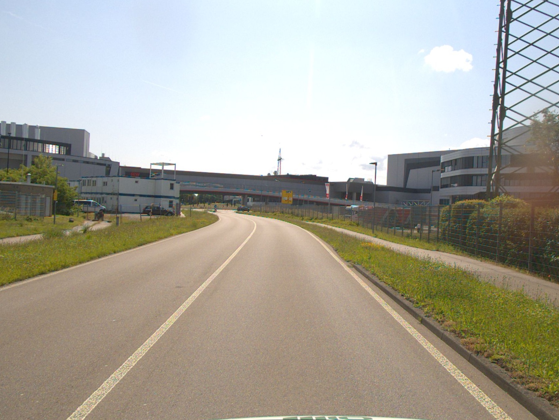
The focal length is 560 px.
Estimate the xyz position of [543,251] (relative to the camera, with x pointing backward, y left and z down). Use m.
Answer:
(-15.84, -7.51, 1.12)

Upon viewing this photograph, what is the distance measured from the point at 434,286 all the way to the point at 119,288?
5653 millimetres

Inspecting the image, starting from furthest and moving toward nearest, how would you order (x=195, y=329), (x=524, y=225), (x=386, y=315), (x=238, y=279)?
(x=524, y=225) > (x=238, y=279) > (x=386, y=315) > (x=195, y=329)

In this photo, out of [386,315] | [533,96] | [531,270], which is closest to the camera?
[386,315]

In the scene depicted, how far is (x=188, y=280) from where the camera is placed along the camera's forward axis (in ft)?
39.2

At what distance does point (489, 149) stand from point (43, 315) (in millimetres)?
25728

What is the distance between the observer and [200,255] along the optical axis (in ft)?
59.0

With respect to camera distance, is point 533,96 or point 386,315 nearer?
point 386,315

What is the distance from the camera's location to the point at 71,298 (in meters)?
9.35

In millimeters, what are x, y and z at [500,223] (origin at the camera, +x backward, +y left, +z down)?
(-17976, -7112, 427)

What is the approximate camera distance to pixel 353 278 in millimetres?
12692

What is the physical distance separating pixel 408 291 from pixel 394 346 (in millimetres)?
3386

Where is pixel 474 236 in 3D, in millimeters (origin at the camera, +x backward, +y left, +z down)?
(-20999, -7321, 964)

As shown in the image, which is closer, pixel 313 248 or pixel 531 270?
pixel 531 270

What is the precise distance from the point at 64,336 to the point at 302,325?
2.91 metres

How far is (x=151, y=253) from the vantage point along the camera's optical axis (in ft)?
59.2

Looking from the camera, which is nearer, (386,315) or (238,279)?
(386,315)

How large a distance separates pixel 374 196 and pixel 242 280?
30913 millimetres

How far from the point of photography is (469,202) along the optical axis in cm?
2525

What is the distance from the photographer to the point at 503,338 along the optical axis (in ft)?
19.6

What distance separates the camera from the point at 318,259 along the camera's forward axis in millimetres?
17265

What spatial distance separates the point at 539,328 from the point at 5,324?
657 cm

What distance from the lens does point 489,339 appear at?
5984mm
